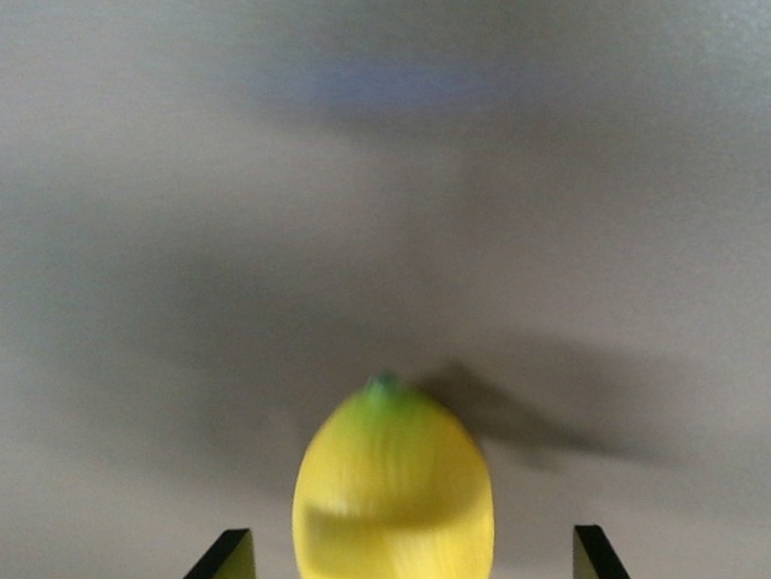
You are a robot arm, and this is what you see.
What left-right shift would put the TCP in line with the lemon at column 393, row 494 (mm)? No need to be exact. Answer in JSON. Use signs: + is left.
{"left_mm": 4}
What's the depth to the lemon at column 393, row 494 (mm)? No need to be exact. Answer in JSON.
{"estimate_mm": 143}
